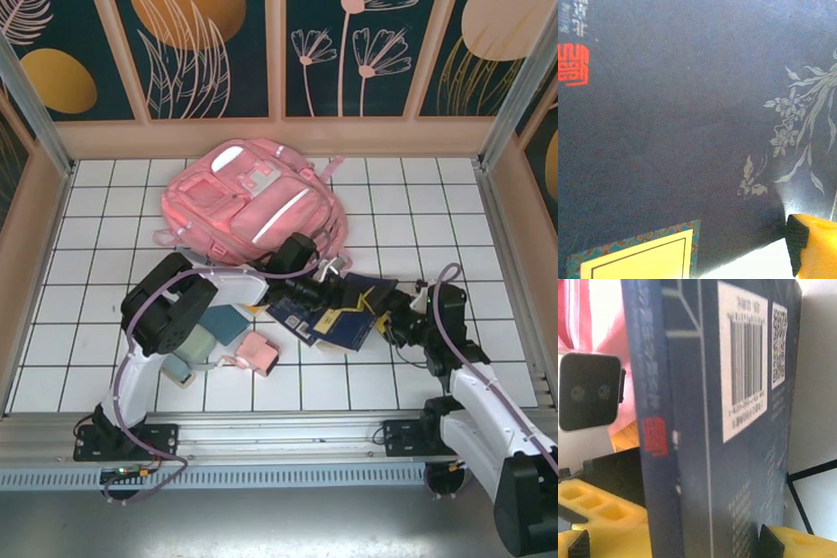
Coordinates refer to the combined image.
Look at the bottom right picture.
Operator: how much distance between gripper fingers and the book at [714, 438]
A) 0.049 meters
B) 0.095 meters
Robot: A
